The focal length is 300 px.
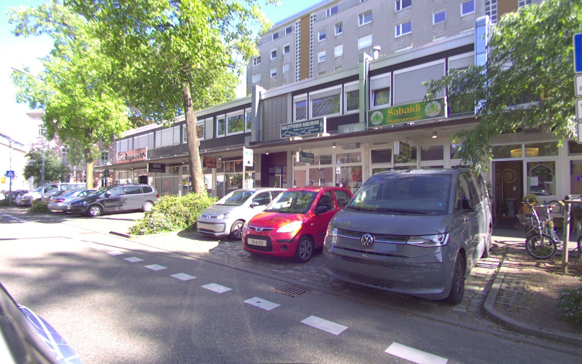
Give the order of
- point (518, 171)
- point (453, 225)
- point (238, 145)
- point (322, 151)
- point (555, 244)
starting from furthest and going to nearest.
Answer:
point (238, 145) → point (322, 151) → point (518, 171) → point (555, 244) → point (453, 225)

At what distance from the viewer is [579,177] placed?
981cm

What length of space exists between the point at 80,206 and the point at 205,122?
10.2 m

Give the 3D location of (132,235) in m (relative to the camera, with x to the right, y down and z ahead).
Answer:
(-5.09, 1.76, 9.98)

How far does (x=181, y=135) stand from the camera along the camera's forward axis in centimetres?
2519

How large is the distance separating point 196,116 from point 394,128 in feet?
27.2

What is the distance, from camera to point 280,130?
18.1 meters

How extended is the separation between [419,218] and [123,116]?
21.0 meters

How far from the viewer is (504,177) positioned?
482 inches

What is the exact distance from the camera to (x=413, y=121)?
11032 mm

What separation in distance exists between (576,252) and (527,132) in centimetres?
586

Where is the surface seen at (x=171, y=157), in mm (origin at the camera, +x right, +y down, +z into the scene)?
(-9975, -1948, 26149)

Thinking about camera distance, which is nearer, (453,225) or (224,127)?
(453,225)

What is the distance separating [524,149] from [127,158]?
27.6 metres

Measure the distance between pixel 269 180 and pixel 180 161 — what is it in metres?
8.10

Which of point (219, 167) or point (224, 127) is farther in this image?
point (224, 127)

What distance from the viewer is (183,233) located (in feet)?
33.6

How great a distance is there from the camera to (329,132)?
620 inches

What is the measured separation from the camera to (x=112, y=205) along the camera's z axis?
16.9 metres

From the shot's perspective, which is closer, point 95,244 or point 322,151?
point 95,244

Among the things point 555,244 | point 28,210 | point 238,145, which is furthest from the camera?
point 28,210

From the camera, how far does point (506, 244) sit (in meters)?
7.65

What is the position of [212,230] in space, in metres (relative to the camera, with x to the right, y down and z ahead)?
(-2.09, 1.35, 8.56)
